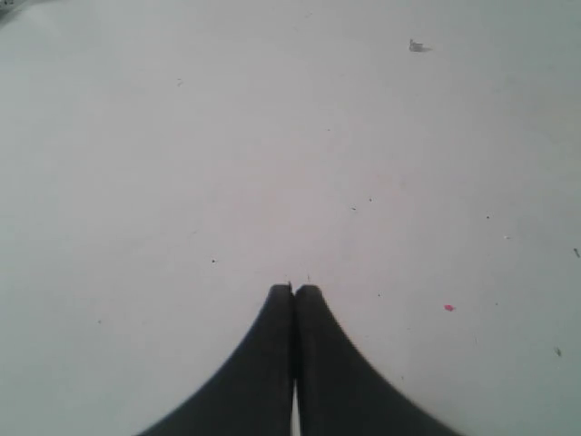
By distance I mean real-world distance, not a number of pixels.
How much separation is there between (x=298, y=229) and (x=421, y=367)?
4.17 inches

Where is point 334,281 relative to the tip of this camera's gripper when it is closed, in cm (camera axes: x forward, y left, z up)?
(12.8, -2.4, -1.4)

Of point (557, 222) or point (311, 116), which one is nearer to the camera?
point (557, 222)

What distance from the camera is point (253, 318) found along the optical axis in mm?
234

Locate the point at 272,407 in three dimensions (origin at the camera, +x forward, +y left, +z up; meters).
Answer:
(0.066, 0.002, -0.031)

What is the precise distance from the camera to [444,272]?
0.246 metres

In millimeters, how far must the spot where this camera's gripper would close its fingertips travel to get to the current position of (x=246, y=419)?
58

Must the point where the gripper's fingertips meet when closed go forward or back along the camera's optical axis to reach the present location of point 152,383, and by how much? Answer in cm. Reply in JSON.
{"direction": "forward", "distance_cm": 9.3}

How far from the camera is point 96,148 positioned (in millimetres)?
353

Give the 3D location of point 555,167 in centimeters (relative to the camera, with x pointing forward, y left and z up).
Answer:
(29.7, -17.5, 2.0)

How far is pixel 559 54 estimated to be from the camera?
1.272 feet

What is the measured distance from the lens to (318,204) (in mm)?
291

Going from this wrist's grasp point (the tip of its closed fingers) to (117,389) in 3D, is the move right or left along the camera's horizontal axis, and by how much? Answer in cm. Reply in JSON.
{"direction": "left", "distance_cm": 8.2}

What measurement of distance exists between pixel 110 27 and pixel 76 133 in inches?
7.49

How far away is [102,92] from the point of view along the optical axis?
411mm

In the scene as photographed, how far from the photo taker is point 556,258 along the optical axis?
0.812ft

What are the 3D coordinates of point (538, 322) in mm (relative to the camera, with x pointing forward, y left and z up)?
(221, -122, -61)

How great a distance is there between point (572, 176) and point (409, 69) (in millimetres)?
161

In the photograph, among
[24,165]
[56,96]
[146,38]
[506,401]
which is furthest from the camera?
[146,38]

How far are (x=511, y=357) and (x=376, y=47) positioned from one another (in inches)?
11.90

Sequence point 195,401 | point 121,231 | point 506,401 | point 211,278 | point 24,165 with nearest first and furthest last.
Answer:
1. point 195,401
2. point 506,401
3. point 211,278
4. point 121,231
5. point 24,165

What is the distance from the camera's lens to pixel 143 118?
377mm

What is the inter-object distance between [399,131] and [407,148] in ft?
0.067

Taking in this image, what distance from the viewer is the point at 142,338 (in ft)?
0.756

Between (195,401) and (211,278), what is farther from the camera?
(211,278)

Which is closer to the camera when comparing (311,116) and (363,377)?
(363,377)

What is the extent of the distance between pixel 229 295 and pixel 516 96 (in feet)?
0.890
